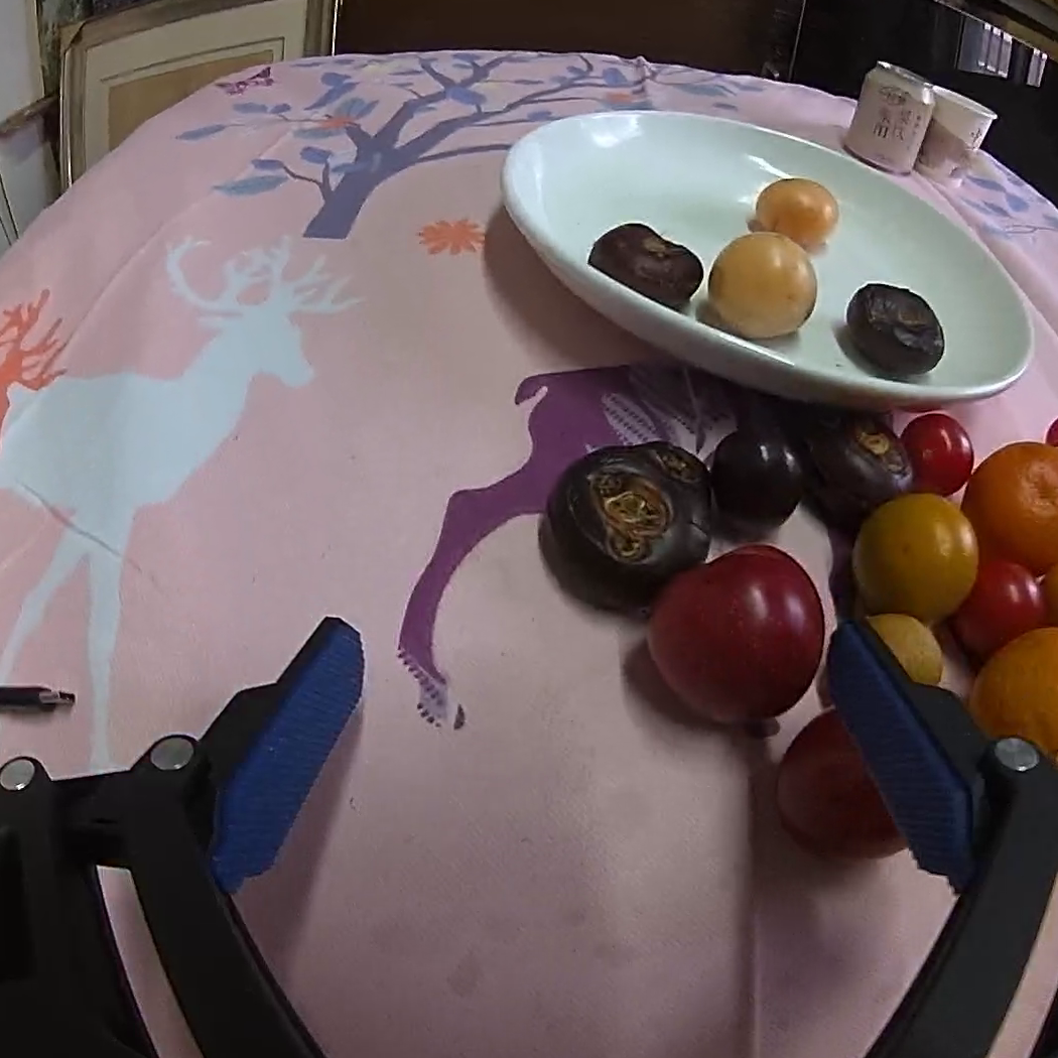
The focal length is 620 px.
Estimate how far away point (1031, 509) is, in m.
0.156
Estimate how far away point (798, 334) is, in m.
0.233
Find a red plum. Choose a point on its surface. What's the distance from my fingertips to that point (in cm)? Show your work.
Where the fingertips would meet: at (591, 621), depth ≈ 13.1 cm
Red plum: at (737, 635), depth ≈ 11.8 cm
Ahead = object depth - fingertip depth = 11.8 - 13.1 = -1.3 cm
Right of the fingertips ≈ 2.9 cm
Down from the fingertips ≈ 0.0 cm
Distance = sqrt(ahead^2 + right^2 + down^2) = sqrt((-1.3)^2 + 2.9^2 + 0.0^2) = 3.2 cm
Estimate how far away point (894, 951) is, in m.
0.096
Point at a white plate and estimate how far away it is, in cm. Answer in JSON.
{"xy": [644, 144], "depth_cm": 32.2}
